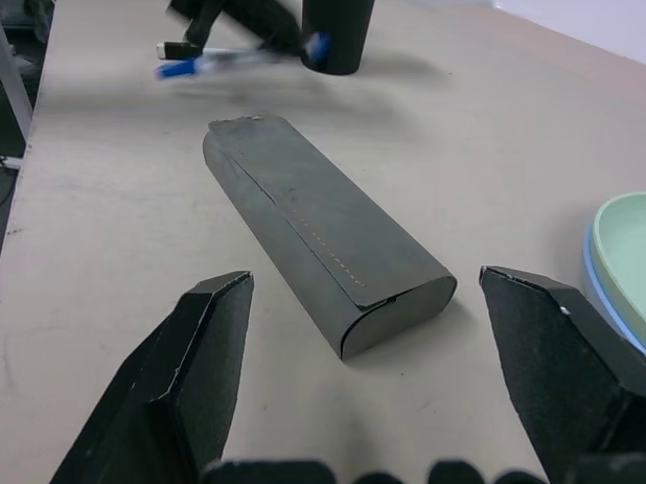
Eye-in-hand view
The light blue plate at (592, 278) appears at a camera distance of 17.6 cm.
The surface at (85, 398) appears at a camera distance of 13.3 cm.
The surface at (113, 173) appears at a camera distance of 22.2 cm.
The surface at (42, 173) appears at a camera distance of 21.5 cm.
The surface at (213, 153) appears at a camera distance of 22.4 cm.
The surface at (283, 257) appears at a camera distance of 17.3 cm.
